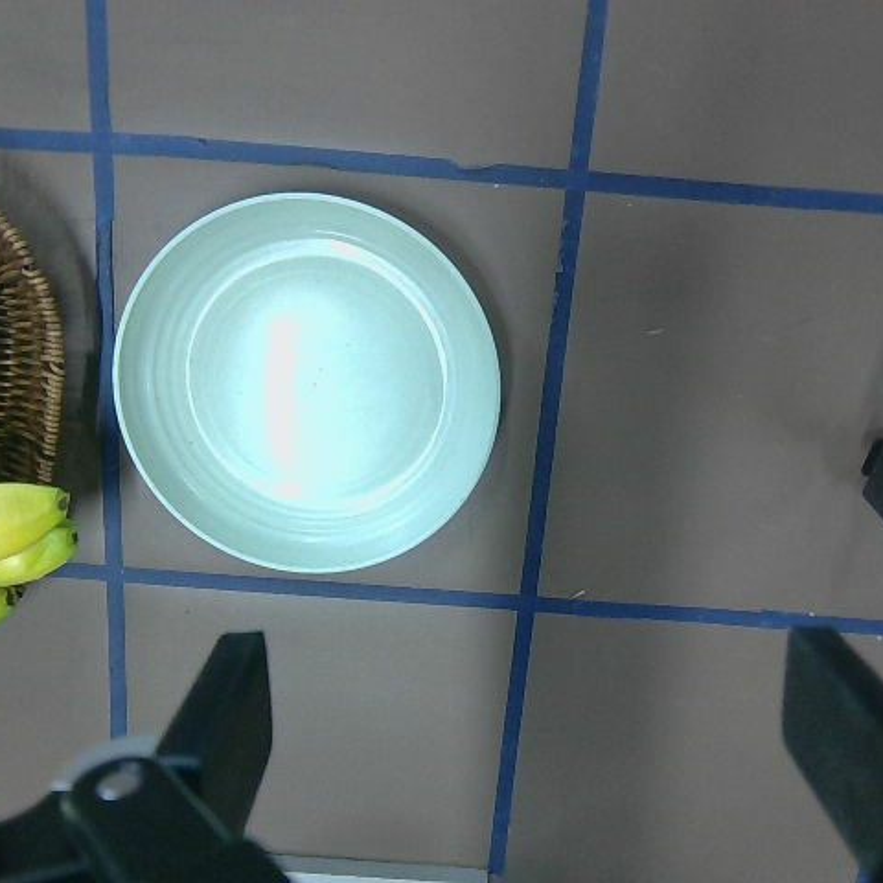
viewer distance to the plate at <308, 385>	46 cm.
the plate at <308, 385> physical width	20 cm.
